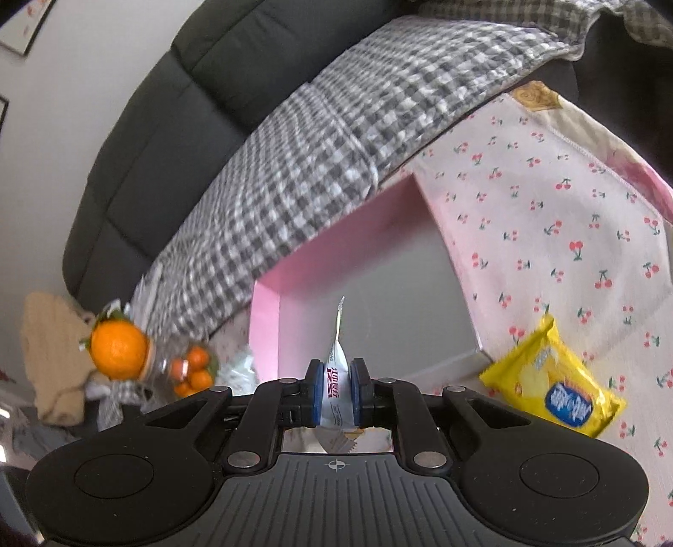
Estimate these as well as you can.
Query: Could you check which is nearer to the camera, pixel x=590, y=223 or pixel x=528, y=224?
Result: Between pixel x=590, y=223 and pixel x=528, y=224, the one more in the foreground is pixel x=590, y=223.
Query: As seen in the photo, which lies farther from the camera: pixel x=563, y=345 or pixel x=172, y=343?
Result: Between pixel x=563, y=345 and pixel x=172, y=343, the more distant from the lens is pixel x=172, y=343.
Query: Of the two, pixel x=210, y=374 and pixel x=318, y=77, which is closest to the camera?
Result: In the depth comparison of pixel x=210, y=374 and pixel x=318, y=77, the closer one is pixel x=210, y=374.
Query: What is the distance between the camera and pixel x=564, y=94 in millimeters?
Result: The distance between the lens and pixel x=564, y=94 is 293 mm.
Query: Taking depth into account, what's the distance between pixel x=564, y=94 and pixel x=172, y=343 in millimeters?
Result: As the crow flies, pixel x=564, y=94 to pixel x=172, y=343 is 688 mm.
